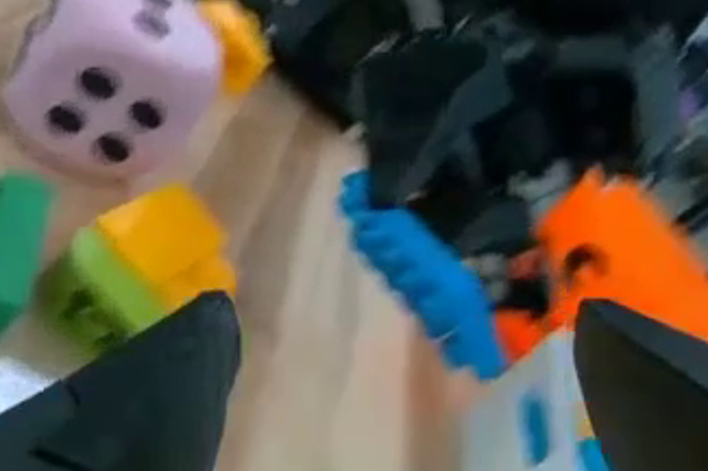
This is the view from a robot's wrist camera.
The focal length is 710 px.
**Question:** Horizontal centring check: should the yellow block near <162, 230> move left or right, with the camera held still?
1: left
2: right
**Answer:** 2: right

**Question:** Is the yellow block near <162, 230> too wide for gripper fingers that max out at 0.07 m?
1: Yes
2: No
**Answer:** 2: No

